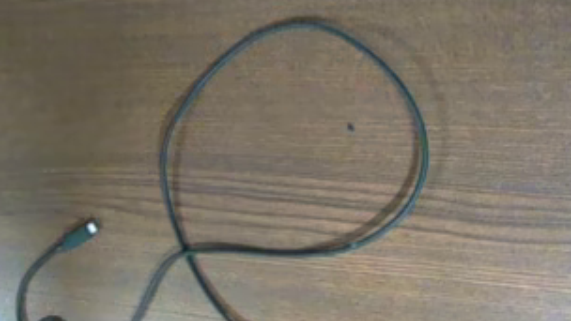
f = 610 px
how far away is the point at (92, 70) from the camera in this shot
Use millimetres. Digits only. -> 461
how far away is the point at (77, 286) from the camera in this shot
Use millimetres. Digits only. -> 471
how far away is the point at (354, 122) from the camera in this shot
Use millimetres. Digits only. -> 409
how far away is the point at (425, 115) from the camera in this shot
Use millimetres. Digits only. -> 396
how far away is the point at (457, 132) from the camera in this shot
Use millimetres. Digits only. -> 392
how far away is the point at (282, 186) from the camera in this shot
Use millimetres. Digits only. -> 423
